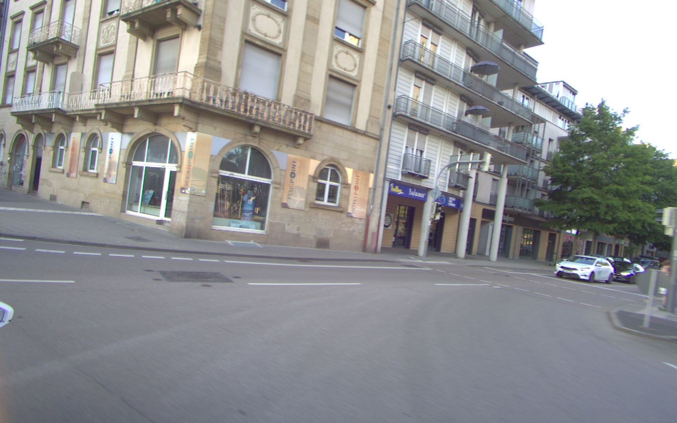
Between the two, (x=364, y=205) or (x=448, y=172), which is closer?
(x=364, y=205)

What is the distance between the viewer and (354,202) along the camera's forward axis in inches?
666

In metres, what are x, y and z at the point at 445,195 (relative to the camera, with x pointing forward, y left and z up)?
(21.56, -6.53, 1.51)

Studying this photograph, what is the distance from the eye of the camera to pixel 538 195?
3507cm

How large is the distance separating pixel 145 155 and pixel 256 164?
5.97m

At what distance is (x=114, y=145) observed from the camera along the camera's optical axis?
15.7 meters

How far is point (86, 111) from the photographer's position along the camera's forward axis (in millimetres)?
16233

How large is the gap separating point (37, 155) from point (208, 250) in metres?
17.2

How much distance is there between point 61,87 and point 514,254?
119 feet

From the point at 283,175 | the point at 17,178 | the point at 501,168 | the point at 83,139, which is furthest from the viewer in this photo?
the point at 501,168

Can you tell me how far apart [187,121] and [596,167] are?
2956 cm

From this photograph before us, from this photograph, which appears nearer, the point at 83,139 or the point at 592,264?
the point at 83,139

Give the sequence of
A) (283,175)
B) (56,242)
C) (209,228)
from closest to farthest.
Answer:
(56,242) < (209,228) < (283,175)

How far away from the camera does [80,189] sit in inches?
675

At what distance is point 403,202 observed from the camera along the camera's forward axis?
24.5 m

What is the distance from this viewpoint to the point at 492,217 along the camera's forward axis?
3020cm

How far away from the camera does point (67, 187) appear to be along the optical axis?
58.7 ft

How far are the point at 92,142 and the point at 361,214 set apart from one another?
1379 centimetres

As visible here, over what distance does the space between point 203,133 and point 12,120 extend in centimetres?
1901

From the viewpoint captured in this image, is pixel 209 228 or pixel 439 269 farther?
pixel 439 269

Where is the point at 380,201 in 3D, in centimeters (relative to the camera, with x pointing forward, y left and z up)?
(1809, -213, 97)

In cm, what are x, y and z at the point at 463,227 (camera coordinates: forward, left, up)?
(2276, -805, -40)

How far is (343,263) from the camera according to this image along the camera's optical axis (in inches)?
519
